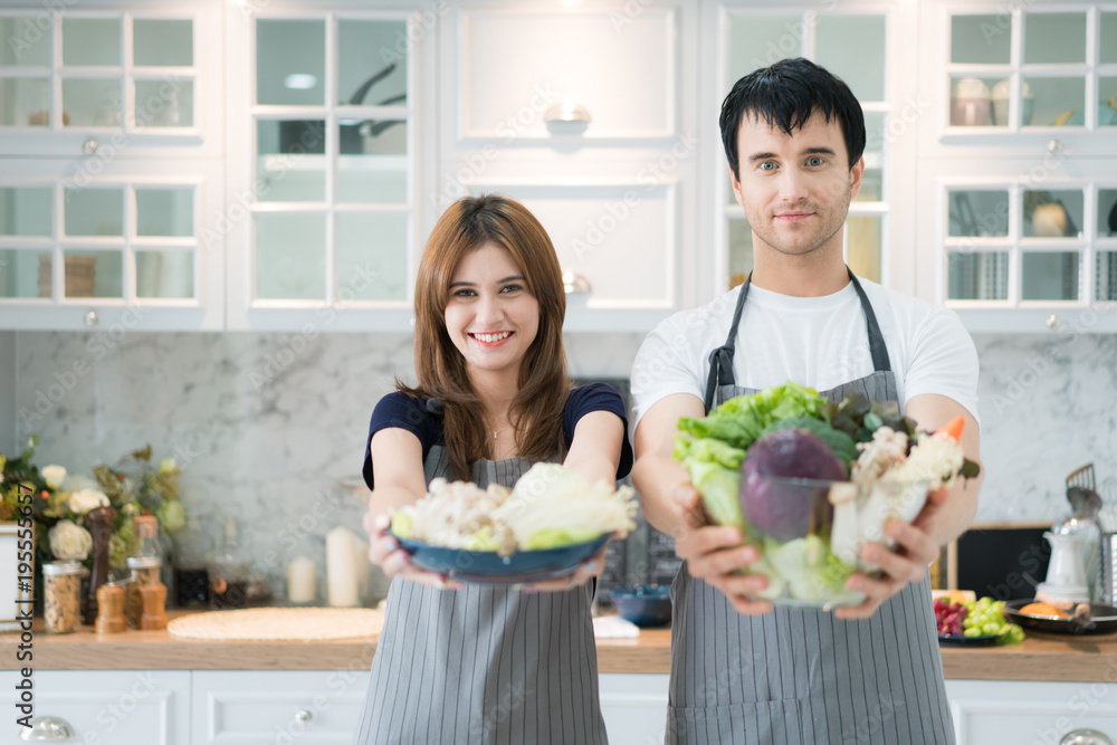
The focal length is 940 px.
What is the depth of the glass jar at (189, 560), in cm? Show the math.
Edge pixels: (190, 523), (190, 607)
Real size ≈ 23.9 cm
Apparent size = 607 − 523 = 84 px
Distance = focal length × real size ÷ apparent size = 940 × 23.9 ÷ 84 = 267.5 cm
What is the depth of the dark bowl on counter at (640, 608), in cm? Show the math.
Edge pixels: (613, 603), (671, 603)
Real size ≈ 14.2 cm
Apparent size = 671 − 613 = 58 px
Distance = focal length × real size ÷ apparent size = 940 × 14.2 ÷ 58 = 230.1 cm
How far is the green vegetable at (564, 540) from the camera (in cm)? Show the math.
Edge pixels: (520, 542), (601, 533)
Real size ≈ 8.2 cm
Apparent size = √((601 − 520)² + (542 − 533)²) = 81 px
Distance = focal length × real size ÷ apparent size = 940 × 8.2 ÷ 81 = 95.2 cm
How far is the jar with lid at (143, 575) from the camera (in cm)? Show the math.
Edge pixels: (146, 515), (141, 628)
Real size ≈ 28.3 cm
Apparent size = √((146 − 141)² + (628 − 515)²) = 113 px
Distance = focal length × real size ÷ apparent size = 940 × 28.3 ÷ 113 = 235.4 cm
